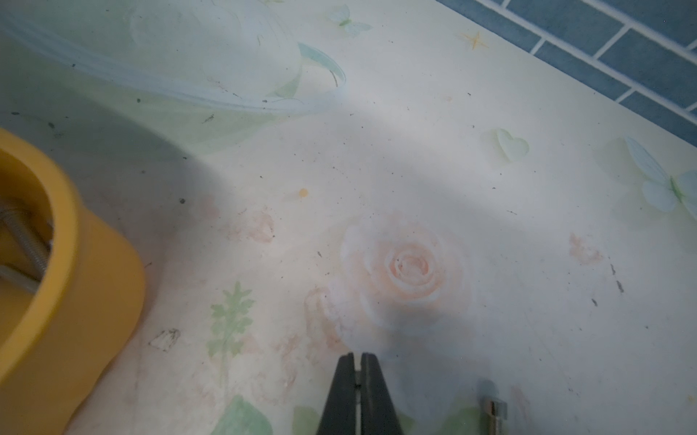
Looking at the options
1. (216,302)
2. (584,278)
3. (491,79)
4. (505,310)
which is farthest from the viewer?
(491,79)

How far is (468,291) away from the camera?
166 millimetres

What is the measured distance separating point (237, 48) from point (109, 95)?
0.324ft

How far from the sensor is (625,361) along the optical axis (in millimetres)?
170

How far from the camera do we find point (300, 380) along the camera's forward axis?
0.422 ft

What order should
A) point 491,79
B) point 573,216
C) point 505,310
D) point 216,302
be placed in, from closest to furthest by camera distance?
point 216,302 < point 505,310 < point 573,216 < point 491,79

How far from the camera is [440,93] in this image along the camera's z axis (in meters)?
0.24

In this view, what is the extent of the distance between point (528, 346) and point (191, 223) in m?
0.23

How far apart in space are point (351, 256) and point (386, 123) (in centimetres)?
11.5

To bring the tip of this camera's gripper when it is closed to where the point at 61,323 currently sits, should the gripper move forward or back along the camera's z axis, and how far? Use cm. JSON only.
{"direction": "back", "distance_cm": 2.3}

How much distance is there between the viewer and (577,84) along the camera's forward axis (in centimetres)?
29.5

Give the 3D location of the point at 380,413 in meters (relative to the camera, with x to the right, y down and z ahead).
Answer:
(0.008, 0.047, 0.065)

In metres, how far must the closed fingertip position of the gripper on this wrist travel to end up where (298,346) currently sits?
0.05

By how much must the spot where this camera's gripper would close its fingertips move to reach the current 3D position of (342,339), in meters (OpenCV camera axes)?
(-0.006, 0.011, 0.045)

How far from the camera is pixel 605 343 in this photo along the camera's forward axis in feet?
0.56

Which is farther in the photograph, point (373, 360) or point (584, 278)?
point (584, 278)

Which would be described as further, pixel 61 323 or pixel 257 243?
pixel 257 243

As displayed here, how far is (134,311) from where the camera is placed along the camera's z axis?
11.4cm

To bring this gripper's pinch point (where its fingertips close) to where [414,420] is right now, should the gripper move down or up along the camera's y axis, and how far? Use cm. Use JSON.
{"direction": "down", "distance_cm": 4.8}

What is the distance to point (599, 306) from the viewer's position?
18.3 centimetres

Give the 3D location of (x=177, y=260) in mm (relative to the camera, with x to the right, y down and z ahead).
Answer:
(-98, 19, 138)

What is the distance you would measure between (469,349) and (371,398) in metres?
0.11

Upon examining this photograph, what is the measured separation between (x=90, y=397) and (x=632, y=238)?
38.9 cm

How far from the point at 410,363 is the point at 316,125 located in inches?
6.62

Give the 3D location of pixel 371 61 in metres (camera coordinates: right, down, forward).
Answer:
(0.020, -0.146, 0.235)

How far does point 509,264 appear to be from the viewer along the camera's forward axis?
0.18 m

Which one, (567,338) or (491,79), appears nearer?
(567,338)
